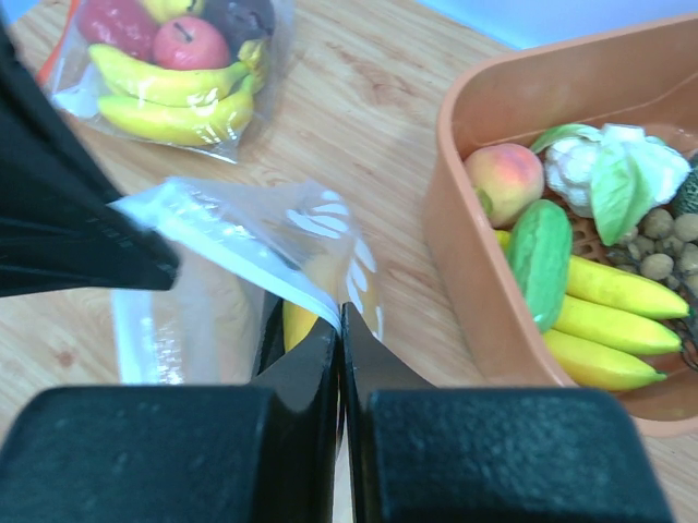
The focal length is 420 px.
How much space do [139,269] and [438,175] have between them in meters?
0.246

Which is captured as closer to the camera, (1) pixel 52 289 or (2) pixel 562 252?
(1) pixel 52 289

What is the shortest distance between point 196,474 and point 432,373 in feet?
1.275

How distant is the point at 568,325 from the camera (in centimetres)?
34.1

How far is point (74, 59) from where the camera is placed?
44.3 centimetres

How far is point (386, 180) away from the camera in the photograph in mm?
463

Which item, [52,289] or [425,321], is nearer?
[52,289]

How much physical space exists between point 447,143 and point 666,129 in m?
0.356

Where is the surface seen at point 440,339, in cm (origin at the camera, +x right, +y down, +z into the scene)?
(9.2, 7.7, 40.7)

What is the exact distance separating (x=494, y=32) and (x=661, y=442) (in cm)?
50.5

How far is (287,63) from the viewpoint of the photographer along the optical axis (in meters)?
0.507

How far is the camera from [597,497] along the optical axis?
0.030 m

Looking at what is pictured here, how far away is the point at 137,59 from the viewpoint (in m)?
0.439

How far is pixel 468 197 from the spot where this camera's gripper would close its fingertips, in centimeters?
15.7

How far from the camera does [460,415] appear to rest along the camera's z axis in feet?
0.109

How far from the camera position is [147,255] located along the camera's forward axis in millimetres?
138

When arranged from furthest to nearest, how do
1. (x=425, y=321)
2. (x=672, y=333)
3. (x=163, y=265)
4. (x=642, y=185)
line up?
(x=425, y=321), (x=642, y=185), (x=672, y=333), (x=163, y=265)

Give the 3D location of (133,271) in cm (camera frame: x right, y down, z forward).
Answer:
(-7.1, 0.4, 14.2)

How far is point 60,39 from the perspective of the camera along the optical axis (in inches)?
18.30

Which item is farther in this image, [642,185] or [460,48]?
[460,48]

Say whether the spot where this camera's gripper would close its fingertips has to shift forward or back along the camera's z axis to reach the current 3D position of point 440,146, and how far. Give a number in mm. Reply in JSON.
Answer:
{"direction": "forward", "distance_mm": 139}

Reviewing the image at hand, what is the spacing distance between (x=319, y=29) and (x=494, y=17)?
0.226m

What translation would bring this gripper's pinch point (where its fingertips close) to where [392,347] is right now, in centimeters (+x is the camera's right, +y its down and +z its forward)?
(4.7, 6.3, 25.4)

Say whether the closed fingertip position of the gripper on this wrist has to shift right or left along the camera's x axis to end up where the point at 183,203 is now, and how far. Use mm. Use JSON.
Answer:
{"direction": "left", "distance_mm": 47}

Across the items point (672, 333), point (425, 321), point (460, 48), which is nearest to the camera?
point (672, 333)

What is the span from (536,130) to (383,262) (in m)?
0.200

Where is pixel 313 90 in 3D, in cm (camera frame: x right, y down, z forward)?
(-3.6, -20.0, 50.0)
